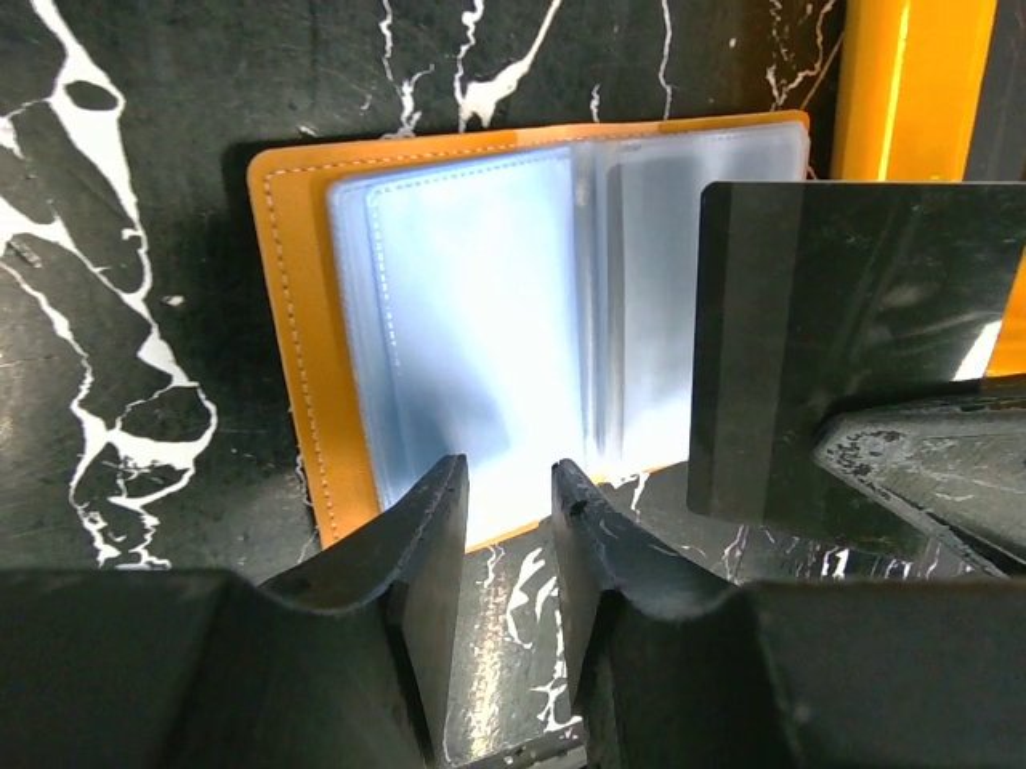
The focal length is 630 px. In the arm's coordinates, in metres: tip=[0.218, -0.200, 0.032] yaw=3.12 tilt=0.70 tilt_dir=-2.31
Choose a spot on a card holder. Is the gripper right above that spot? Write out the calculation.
Card holder: at (518, 287)
Where the gripper would land: (479, 447)
Gap right in the picture: about 0.009 m
Gap up in the picture: about 0.041 m
Picture right, in the arm's axes = (cos(yaw), sin(yaw)) = (cos(3.12), sin(3.12)) = (-1.000, 0.022)
Picture up, in the arm's axes = (-sin(yaw), cos(yaw)) = (-0.022, -1.000)
Move = gap right * picture right + gap up * picture up = 0.009 * (-1.000, 0.022) + 0.041 * (-0.022, -1.000) = (-0.010, -0.041) m
Target = tip + move = (0.218, -0.200) + (-0.010, -0.041) = (0.208, -0.241) m
Distance to move = sqrt((-0.010)^2 + (-0.041)^2) = 0.042 m
Lined up (within 0.02 m)? 0.042 >= 0.02, so no
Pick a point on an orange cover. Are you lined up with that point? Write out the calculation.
Orange cover: at (290, 180)
Where the gripper would land: (479, 447)
Gap right in the picture: about -0.039 m
Gap up in the picture: about 0.065 m
Picture right, in the arm's axes = (cos(yaw), sin(yaw)) = (cos(3.12), sin(3.12)) = (-1.000, 0.022)
Picture up, in the arm's axes = (-sin(yaw), cos(yaw)) = (-0.022, -1.000)
Move = gap right * picture right + gap up * picture up = -0.039 * (-1.000, 0.022) + 0.065 * (-0.022, -1.000) = (0.038, -0.066) m
Target = tip + move = (0.218, -0.200) + (0.038, -0.066) = (0.256, -0.266) m
Distance to move = sqrt(0.038^2 + (-0.066)^2) = 0.076 m
Lined up (within 0.02 m)? 0.076 >= 0.02, so no
